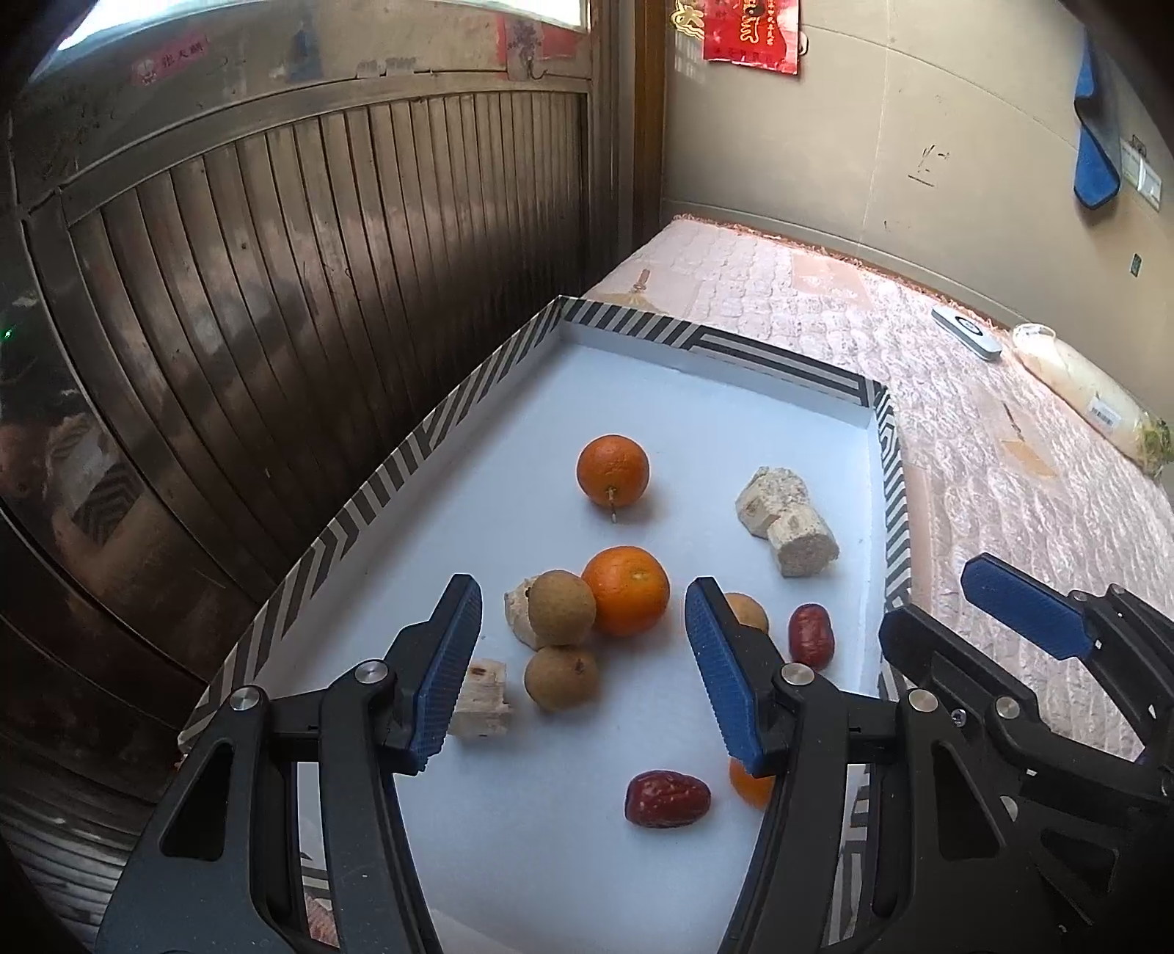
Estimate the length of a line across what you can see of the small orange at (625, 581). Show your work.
Real size ~ 3.3 cm
Endpoints: (616, 547), (640, 632)
Size in pixels = sqrt((640 - 616)**2 + (632 - 547)**2) = 88 px
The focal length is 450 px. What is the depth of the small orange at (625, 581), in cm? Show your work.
Depth = focal length * real size / size in pixels = 450 * 3.3 / 88 = 16.9 cm
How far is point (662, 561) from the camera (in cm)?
19.2
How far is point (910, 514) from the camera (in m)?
0.21
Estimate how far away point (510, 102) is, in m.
0.34
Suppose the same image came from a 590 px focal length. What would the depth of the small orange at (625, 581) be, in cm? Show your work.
Depth = focal length * real size / size in pixels = 590 * 3.3 / 88 = 22.1 cm
